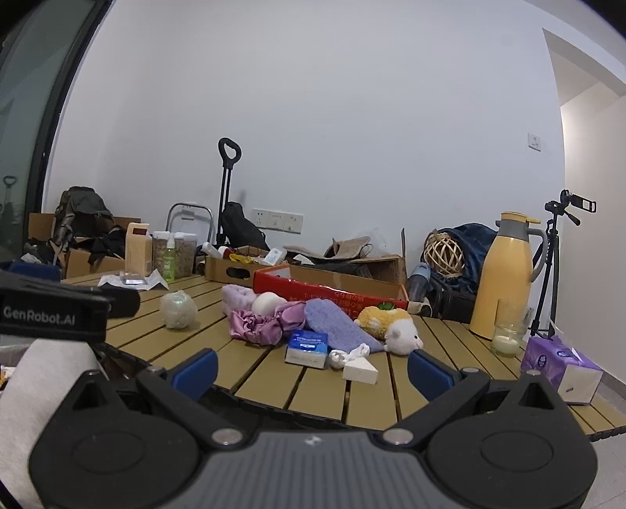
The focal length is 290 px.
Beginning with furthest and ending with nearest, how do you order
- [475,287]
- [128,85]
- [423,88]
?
[128,85], [423,88], [475,287]

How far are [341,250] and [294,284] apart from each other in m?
0.469

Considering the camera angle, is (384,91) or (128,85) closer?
(384,91)

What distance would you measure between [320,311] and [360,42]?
1506 millimetres

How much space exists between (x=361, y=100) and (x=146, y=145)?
1.266 metres

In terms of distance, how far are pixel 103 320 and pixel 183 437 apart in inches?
3.88

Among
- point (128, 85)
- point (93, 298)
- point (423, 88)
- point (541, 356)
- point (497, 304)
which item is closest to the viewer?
point (93, 298)

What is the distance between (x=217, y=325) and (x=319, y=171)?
3.412 feet

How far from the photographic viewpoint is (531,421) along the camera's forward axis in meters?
0.050

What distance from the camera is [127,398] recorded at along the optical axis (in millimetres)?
74

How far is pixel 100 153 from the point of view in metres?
1.466

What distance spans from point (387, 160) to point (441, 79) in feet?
1.897

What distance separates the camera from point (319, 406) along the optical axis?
284mm

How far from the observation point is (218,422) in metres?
0.062

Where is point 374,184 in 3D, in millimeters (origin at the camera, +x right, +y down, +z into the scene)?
(276, -453, 1267)

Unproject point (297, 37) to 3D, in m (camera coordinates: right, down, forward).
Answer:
(-0.092, -1.365, 1.191)

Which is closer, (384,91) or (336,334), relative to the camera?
(336,334)

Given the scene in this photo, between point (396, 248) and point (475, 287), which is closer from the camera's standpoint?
point (475, 287)

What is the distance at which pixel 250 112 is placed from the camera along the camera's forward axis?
51.23 inches

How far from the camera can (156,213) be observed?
146.5cm

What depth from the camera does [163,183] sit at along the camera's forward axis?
1431 millimetres

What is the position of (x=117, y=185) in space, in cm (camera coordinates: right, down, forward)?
(-125.6, -62.4, 147.2)

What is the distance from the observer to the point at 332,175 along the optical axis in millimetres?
1292
